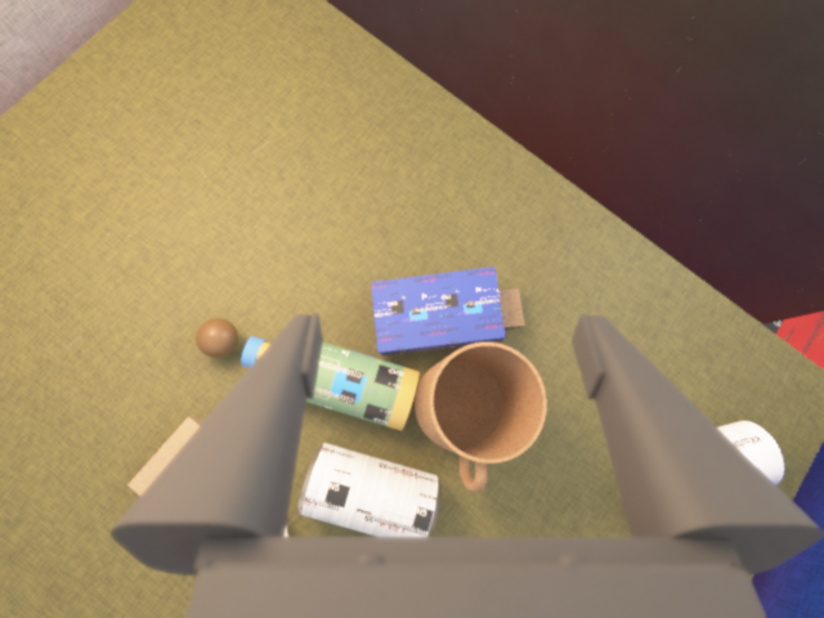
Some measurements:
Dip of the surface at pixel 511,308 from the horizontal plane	0 deg
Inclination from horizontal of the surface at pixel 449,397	0 deg
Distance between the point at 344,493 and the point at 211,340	19.2cm
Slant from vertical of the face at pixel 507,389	0 deg
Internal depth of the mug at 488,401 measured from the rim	12.2cm
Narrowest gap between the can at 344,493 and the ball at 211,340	12.8cm
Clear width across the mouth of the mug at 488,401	9.2cm
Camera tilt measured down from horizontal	77 deg
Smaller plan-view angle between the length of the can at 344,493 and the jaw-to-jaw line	16 deg
